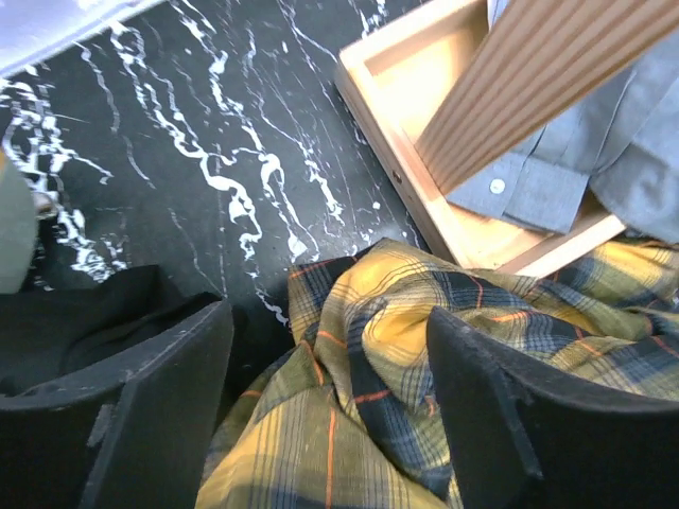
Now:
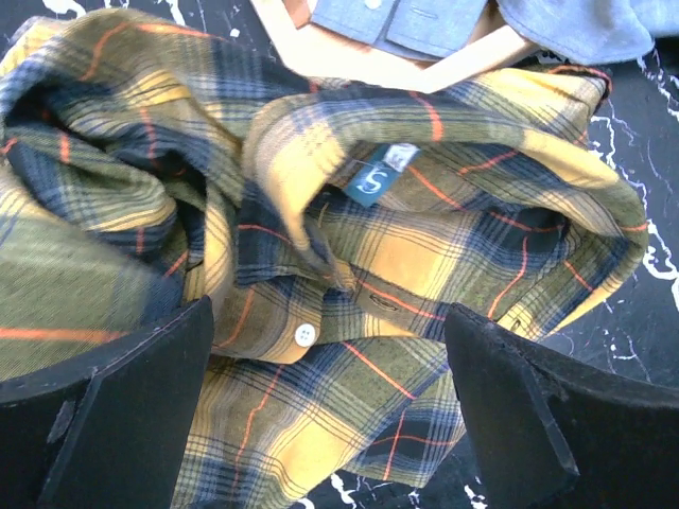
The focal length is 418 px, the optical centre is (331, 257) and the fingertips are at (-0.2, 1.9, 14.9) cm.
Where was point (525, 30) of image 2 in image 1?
[629, 220]
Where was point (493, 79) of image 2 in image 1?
[606, 254]
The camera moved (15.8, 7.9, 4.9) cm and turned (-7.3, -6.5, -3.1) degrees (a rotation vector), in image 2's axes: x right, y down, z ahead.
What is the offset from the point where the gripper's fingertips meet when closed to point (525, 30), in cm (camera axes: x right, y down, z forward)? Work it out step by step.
Same point in image 1: (629, 220)
Lens distortion: small
Corrected for the turn = (629, 220) rotated by (7.3, 6.5, 3.1) degrees = (717, 179)
Parallax in x = 717 - 525 = 192 px
Pixels from centre = 717 - 331 = 386 px
Depth = (focal length × move right - pixels from centre × move ahead) / parallax = (418 × 15.8 - 386 × 4.9) / 192 = (6604.4 - 1891.4) / 192 = 4713 / 192 = 24.5 cm
Right of the camera ≈ 11.6 cm
Down from the camera ≈ -13.5 cm
Offset = (right, down, depth) - fingertips = (11.6, -13.5, 24.5) - (-0.2, 1.9, 14.9) = (11.8, -15.4, 9.6) cm
Would closing now pinch that exact spot? no
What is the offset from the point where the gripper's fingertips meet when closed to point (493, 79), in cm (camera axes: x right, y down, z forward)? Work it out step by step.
Same point in image 1: (606, 254)
Lens distortion: small
Corrected for the turn = (606, 254) rotated by (7.3, 6.5, 3.1) degrees = (683, 215)
Parallax in x = 683 - 493 = 190 px
Pixels from centre = 683 - 331 = 352 px
Depth = (focal length × move right - pixels from centre × move ahead) / parallax = (418 × 15.8 - 352 × 4.9) / 190 = (6604.4 - 1724.8) / 190 = 4879.6 / 190 = 25.7 cm
Right of the camera ≈ 10.1 cm
Down from the camera ≈ -11.1 cm
Offset = (right, down, depth) - fingertips = (10.1, -11.1, 25.7) - (-0.2, 1.9, 14.9) = (10.3, -13.0, 10.8) cm
Would closing now pinch that exact spot? no
